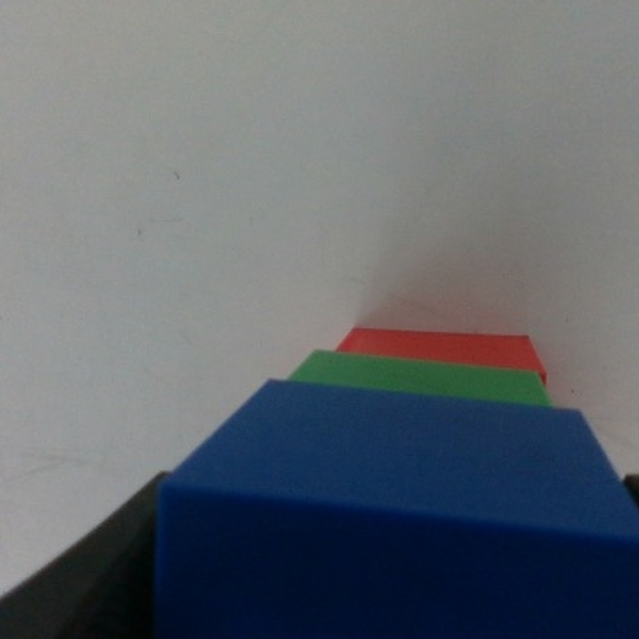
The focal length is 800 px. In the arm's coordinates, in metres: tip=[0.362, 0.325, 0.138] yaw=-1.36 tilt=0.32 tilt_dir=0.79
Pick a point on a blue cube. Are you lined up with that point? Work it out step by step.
Blue cube: at (400, 506)
Spot straight below the gripper: (402, 531)
Offset right in the picture ≈ 0.003 m
Offset up in the picture ≈ 0.014 m
Picture right, in the arm's axes = (cos(yaw), sin(yaw)) = (cos(-1.36), sin(-1.36)) = (0.209, -0.978)
Picture up, in the arm's axes = (-sin(yaw), cos(yaw)) = (0.978, 0.209)
Move = offset right × picture right + offset up × picture up = 0.003 × (0.209, -0.978) + 0.014 × (0.978, 0.209) = (0.014, 0.000) m
New position = tip + move = (0.362, 0.325) + (0.014, 0.000) = (0.376, 0.325) m
Distance to move = √(0.014² + 0.000²) = 0.014 m
Lined up (within 0.02 m)? 0.014 < 0.02, so yes
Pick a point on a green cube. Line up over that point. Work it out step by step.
Green cube: at (421, 377)
Spot straight below the gripper: (402, 531)
Offset right in the picture ≈ -0.003 m
Offset up in the picture ≈ 0.014 m
Picture right, in the arm's axes = (cos(yaw), sin(yaw)) = (cos(-1.36), sin(-1.36)) = (0.209, -0.978)
Picture up, in the arm's axes = (-sin(yaw), cos(yaw)) = (0.978, 0.209)
Move = offset right × picture right + offset up × picture up = -0.003 × (0.209, -0.978) + 0.014 × (0.978, 0.209) = (0.013, 0.006) m
New position = tip + move = (0.362, 0.325) + (0.013, 0.006) = (0.375, 0.331) m
Distance to move = √(0.013² + 0.006²) = 0.014 m
Lined up before moving (within 0.02 m)? 0.014 < 0.02, so yes
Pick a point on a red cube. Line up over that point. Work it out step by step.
Red cube: at (444, 347)
Spot straight below the gripper: (402, 531)
Offset right in the picture ≈ -0.001 m
Offset up in the picture ≈ 0.016 m
Picture right, in the arm's axes = (cos(yaw), sin(yaw)) = (cos(-1.36), sin(-1.36)) = (0.209, -0.978)
Picture up, in the arm's axes = (-sin(yaw), cos(yaw)) = (0.978, 0.209)
Move = offset right × picture right + offset up × picture up = -0.001 × (0.209, -0.978) + 0.016 × (0.978, 0.209) = (0.015, 0.004) m
New position = tip + move = (0.362, 0.325) + (0.015, 0.004) = (0.377, 0.329) m
Distance to move = √(0.015² + 0.004²) = 0.016 m
Lined up before moving (within 0.02 m)? 0.016 < 0.02, so yes
